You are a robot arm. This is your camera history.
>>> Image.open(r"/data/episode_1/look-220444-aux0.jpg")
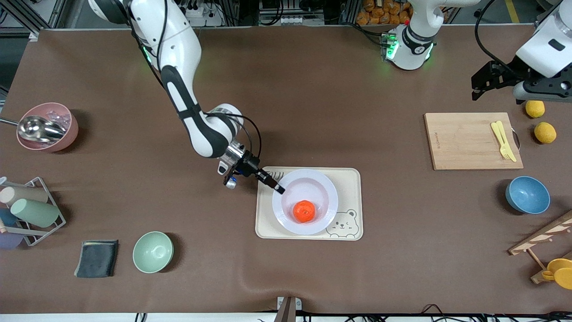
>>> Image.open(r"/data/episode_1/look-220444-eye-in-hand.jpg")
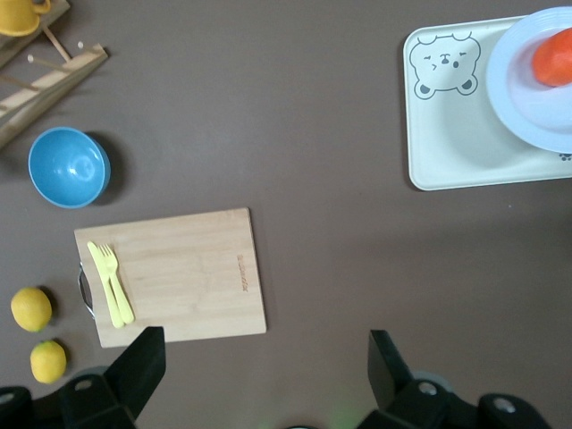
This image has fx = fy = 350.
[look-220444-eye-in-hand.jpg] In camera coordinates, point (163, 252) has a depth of 25.0 inches.
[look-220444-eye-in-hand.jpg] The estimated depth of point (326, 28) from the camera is 22.6 inches.
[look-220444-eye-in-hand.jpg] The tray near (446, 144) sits 23.3 inches from the camera.
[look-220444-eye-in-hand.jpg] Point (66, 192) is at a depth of 24.0 inches.
